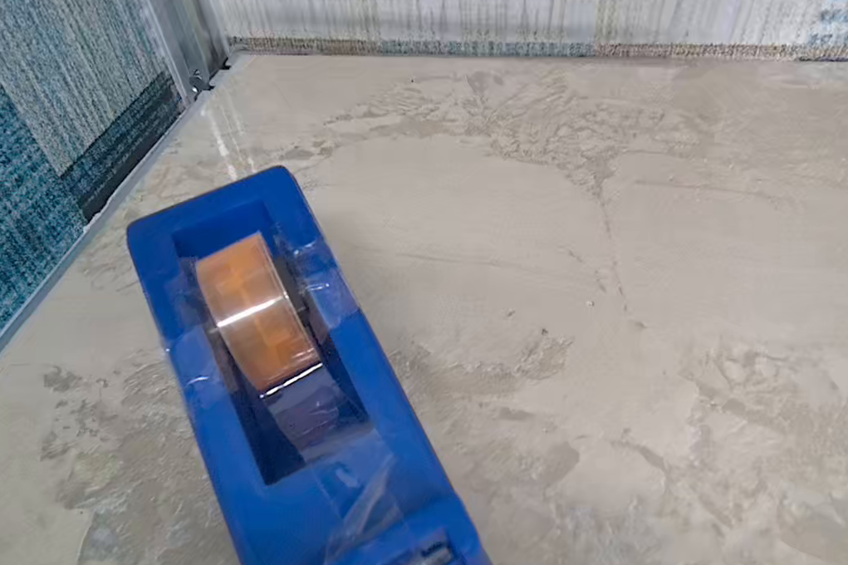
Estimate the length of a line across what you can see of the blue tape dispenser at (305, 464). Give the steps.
Physical size ≈ 5.1 cm
Opposite edges: (217, 498), (419, 421)
Size in pixels = √((419 − 217)² + (498 − 421)²) = 216 px
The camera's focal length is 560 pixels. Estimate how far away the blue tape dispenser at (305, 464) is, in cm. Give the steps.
Depth = focal length × physical size ÷ size in pixels = 560 × 5.1 ÷ 216 = 13.2 cm
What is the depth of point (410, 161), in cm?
31.5
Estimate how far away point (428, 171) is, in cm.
30.7
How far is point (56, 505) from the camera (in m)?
0.197
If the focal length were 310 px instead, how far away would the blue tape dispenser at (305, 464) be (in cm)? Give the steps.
Depth = focal length × physical size ÷ size in pixels = 310 × 5.1 ÷ 216 = 7.3 cm
